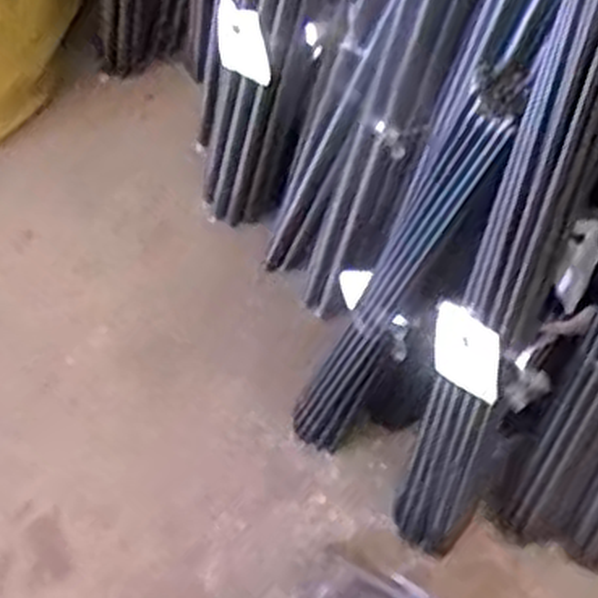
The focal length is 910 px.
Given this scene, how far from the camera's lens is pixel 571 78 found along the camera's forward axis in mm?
731

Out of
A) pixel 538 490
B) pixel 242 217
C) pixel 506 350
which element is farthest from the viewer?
pixel 242 217

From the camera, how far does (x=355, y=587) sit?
122.2 cm

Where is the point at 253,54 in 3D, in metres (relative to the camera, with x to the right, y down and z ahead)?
(-0.053, -0.280, 1.032)

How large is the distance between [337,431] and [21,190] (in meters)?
0.571

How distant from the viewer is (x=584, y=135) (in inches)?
30.50

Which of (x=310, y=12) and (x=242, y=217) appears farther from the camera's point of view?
(x=242, y=217)

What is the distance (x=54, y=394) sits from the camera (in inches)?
48.17

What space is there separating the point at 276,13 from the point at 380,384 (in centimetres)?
46.9

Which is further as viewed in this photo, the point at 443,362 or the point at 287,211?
the point at 287,211

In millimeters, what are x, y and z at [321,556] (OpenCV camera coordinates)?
(27, 340, 1220)

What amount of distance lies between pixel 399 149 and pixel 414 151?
16 millimetres

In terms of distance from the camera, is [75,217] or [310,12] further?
[75,217]

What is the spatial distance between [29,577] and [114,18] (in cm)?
76.2

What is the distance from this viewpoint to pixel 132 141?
4.354ft

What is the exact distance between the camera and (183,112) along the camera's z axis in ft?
4.374

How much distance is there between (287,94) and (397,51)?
0.666 feet

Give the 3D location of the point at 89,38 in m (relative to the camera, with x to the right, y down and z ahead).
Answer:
(-0.305, -0.381, 1.287)

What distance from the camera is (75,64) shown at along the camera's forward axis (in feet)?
4.257

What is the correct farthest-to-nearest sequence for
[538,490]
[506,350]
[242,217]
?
[242,217] > [538,490] > [506,350]

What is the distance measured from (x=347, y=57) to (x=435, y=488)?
0.534 metres

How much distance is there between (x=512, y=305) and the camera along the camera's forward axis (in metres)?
0.896

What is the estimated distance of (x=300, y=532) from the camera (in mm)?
1227
